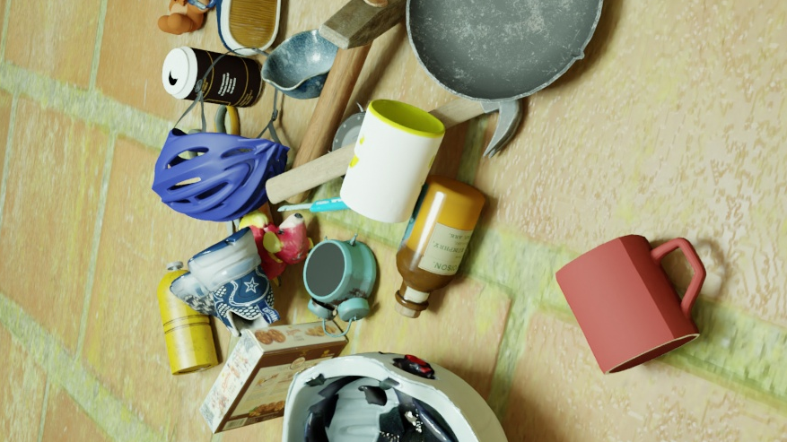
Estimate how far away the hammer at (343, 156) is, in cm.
92.2
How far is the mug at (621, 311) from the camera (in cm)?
71.5
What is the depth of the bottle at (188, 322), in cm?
123.5
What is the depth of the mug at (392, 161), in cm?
85.8
